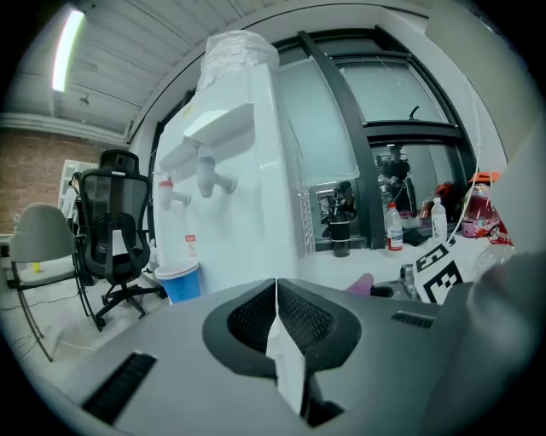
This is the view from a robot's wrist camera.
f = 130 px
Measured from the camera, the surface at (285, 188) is 12 centimetres away.
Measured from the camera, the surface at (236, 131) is 17 centimetres away.
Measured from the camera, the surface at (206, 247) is 19 centimetres away.
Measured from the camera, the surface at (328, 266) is 49 centimetres away.
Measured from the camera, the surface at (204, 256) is 20 centimetres away.
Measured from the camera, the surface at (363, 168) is 58 centimetres away.
